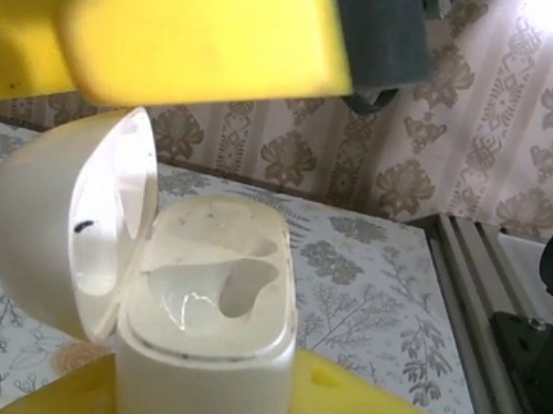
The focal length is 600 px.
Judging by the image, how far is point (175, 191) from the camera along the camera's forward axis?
0.625 m

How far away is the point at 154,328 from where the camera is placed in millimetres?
62

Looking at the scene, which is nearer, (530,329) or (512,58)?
(530,329)

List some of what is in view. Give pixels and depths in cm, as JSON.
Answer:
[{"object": "white charging case", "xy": [201, 341], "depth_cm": 6.1}]

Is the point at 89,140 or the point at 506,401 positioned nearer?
the point at 89,140

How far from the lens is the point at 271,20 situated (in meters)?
0.077

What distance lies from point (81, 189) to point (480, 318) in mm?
518

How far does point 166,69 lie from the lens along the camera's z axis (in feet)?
0.250

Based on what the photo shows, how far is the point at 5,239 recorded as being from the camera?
0.201 feet

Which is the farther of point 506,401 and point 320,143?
point 320,143

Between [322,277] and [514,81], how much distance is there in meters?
0.321

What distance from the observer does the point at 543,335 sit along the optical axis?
51.4cm

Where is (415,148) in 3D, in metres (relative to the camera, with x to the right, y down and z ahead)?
(0.157, -0.069, 0.708)

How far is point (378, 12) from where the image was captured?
0.291ft

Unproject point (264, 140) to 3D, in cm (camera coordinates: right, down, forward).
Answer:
(-1.6, -8.1, 72.2)

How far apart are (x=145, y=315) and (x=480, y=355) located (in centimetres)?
46.9

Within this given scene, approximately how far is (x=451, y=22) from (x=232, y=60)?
628mm

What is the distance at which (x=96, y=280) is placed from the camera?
6.4cm
